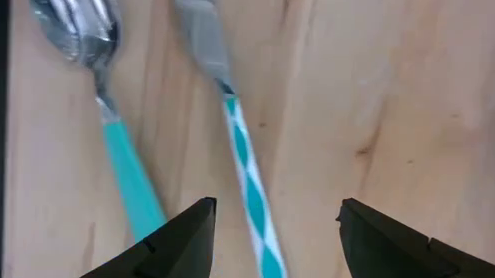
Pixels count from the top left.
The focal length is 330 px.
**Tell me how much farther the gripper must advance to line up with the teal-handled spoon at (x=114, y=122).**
2.4in or so.

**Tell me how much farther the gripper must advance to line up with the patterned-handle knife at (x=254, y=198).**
1.9in or so.

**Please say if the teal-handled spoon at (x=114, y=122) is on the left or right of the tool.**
Left!

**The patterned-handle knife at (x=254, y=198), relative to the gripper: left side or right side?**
It's left for the patterned-handle knife at (x=254, y=198).

